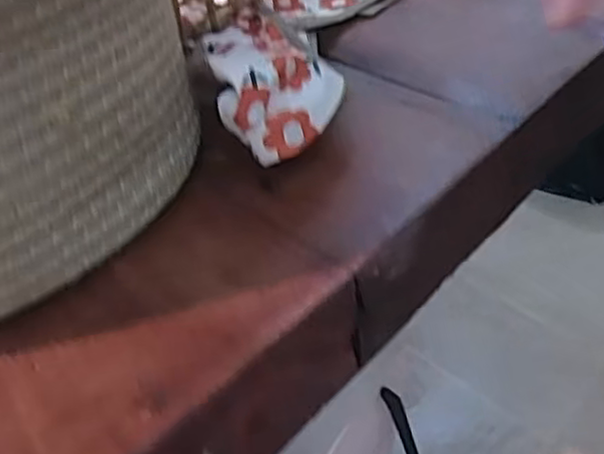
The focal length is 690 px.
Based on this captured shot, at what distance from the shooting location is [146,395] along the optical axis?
0.25m

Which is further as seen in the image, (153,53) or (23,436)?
(153,53)

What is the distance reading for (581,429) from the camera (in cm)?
111.0

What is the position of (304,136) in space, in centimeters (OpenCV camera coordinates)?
(0.1, -4.1, 31.4)

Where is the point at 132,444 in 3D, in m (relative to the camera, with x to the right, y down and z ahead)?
(-0.055, 0.071, 0.240)

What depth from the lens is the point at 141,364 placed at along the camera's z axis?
10.36 inches

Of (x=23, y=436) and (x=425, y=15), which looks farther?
(x=425, y=15)

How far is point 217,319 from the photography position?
0.27 metres

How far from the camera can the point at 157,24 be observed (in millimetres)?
306

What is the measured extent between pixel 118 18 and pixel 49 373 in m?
0.14

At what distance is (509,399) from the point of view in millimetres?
1173

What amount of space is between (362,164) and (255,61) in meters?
0.07

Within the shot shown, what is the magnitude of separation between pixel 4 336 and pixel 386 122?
0.675 feet

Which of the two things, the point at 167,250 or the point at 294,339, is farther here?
the point at 167,250

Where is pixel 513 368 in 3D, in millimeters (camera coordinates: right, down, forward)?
(374, 248, 1213)

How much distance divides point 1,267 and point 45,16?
0.09 meters

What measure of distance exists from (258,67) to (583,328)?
43.77 inches

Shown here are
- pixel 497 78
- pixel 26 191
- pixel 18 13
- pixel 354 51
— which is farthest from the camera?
pixel 354 51

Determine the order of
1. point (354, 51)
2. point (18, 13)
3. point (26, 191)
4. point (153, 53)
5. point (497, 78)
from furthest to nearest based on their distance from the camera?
point (354, 51) > point (497, 78) > point (153, 53) > point (26, 191) > point (18, 13)

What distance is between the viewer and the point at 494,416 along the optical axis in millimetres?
1158

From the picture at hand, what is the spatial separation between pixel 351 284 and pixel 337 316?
14mm

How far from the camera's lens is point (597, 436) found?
1096 mm

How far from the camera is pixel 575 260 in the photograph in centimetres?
136.0
